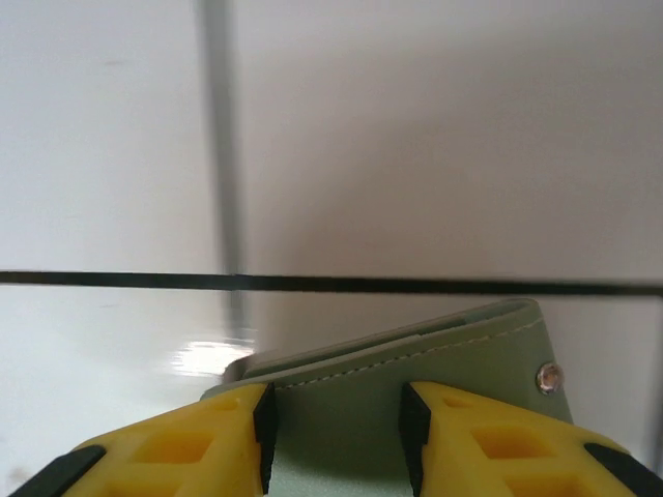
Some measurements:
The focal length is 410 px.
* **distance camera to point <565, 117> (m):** 0.082
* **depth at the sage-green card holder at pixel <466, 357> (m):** 0.086
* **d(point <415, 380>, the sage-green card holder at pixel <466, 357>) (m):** 0.012
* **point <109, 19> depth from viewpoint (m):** 0.092
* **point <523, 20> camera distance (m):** 0.079
